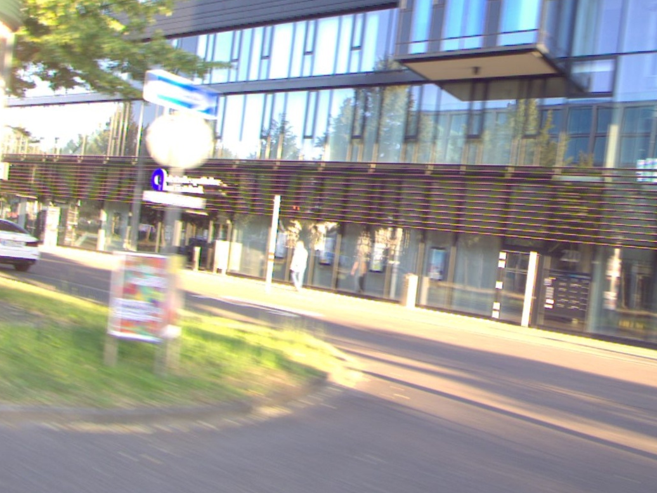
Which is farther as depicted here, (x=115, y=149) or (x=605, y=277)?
(x=115, y=149)

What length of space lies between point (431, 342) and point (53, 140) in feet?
110

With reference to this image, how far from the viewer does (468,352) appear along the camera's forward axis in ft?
41.1

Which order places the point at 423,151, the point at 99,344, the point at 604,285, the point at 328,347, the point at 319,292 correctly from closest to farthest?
1. the point at 99,344
2. the point at 328,347
3. the point at 604,285
4. the point at 423,151
5. the point at 319,292

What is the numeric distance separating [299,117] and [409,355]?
1773 centimetres

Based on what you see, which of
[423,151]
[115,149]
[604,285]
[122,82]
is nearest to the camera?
[122,82]

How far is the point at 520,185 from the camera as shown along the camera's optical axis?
20646 mm

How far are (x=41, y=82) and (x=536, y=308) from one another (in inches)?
566

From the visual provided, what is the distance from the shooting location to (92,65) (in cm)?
1382

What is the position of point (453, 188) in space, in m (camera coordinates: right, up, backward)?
(4.51, 2.04, -22.21)

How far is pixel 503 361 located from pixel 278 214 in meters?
16.9

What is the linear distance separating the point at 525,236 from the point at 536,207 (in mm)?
1087

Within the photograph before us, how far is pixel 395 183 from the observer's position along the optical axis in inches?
946

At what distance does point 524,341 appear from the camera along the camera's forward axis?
15410 millimetres

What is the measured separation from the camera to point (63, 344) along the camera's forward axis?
7.80 m

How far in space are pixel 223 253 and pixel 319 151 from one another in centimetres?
640

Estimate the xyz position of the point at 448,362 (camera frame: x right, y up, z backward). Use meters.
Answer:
(2.15, -2.01, -11.01)

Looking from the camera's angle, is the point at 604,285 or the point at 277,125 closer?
the point at 604,285

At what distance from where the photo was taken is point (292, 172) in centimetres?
2642

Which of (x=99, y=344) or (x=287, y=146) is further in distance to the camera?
(x=287, y=146)

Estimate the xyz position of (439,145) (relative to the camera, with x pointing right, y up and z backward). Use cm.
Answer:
(404, 354, -2253)

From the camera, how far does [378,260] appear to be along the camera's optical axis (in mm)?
23901

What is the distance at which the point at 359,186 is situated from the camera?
24.9m
